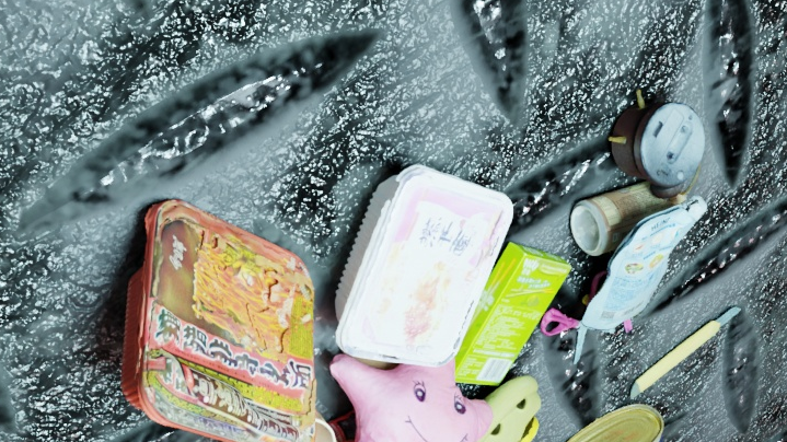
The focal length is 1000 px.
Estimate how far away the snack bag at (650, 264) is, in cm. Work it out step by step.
Edges: (691, 198), (607, 331)
Physical span: about 16.4 cm
Span in pixels = sqrt((691 - 607)^2 + (331 - 198)^2) = 157 px
Depth = focal length * physical span / span in pixels = 1000 * 16.4 / 157 = 104.5 cm
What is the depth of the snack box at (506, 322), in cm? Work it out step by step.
Edges: (542, 250), (468, 384)
Physical span: about 15.8 cm
Span in pixels = sqrt((542 - 468)^2 + (384 - 250)^2) = 153 px
Depth = focal length * physical span / span in pixels = 1000 * 15.8 / 153 = 103.3 cm
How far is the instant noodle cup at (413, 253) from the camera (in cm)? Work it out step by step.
Edges: (453, 175), (381, 361)
Physical span: about 17.7 cm
Span in pixels = sqrt((453 - 381)^2 + (361 - 175)^2) = 199 px
Depth = focal length * physical span / span in pixels = 1000 * 17.7 / 199 = 88.9 cm
